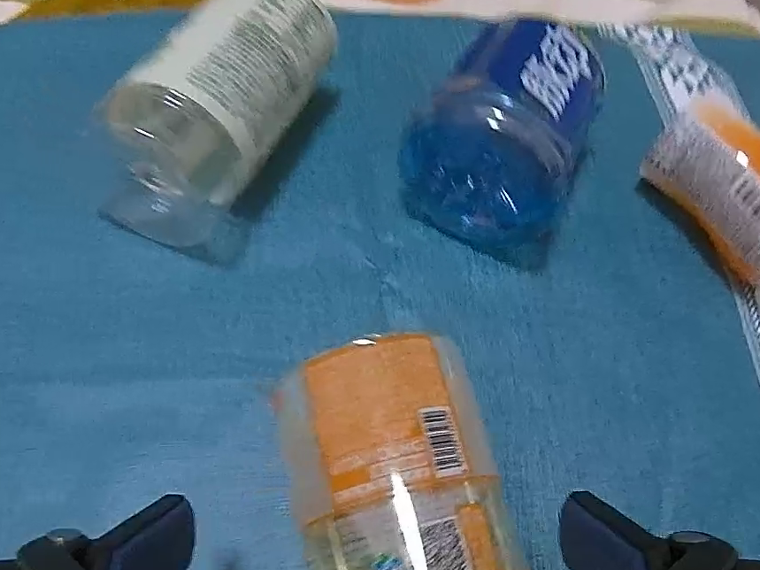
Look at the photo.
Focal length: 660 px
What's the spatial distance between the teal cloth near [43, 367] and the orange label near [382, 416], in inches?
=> They're about 5 inches apart.
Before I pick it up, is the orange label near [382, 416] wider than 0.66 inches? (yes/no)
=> Yes.
